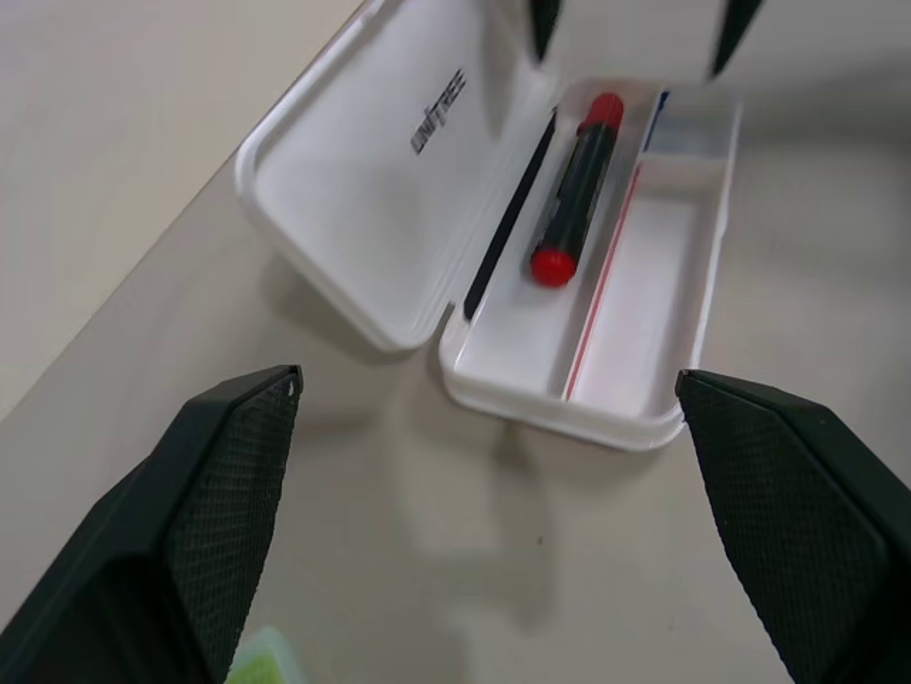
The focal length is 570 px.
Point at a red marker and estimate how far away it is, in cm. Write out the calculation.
Location: (574, 190)
Opposite edges: (560, 183), (598, 197)
Size in pixels = √((598 - 560)² + (197 - 183)²) = 40 px
True size ≈ 1.8 cm
Depth = focal length · true size / size in pixels = 570 · 1.8 / 40 = 25.6 cm
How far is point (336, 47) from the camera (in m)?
0.175
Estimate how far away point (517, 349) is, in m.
0.229
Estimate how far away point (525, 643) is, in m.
0.168
